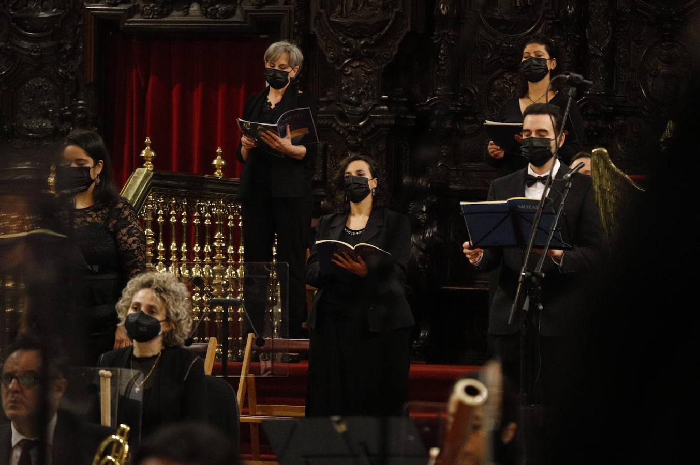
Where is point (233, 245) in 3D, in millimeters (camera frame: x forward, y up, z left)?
(15789, -92, 848)

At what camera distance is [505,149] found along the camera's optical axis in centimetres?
1111

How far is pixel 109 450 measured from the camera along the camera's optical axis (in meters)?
5.68

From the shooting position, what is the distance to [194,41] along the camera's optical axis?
64.5 feet

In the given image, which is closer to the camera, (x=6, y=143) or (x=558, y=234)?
(x=6, y=143)

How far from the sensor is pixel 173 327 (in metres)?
8.84

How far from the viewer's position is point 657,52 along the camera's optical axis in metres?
16.0

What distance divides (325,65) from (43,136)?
2797 mm

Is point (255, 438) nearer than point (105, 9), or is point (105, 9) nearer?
point (255, 438)

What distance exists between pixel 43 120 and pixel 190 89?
1.52 meters

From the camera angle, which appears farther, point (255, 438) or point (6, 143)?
point (255, 438)

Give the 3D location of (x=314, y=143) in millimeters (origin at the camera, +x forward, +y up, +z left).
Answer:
(12891, 528, 209)

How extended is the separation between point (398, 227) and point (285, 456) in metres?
4.94

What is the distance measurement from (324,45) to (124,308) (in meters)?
8.22

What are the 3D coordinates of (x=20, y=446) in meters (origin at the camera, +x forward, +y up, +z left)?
(3.46, -0.34, 0.53)

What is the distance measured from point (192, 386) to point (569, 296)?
19.6 ft

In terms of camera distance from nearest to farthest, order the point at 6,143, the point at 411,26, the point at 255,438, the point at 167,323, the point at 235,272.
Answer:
the point at 6,143
the point at 167,323
the point at 255,438
the point at 235,272
the point at 411,26

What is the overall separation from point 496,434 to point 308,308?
12.4 metres

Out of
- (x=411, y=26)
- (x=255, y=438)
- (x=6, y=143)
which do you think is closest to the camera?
(x=6, y=143)

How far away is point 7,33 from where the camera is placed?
1922 cm

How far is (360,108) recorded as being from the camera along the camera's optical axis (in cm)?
1689

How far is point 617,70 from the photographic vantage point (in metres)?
16.3

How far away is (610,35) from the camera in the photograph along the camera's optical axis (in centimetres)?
1616
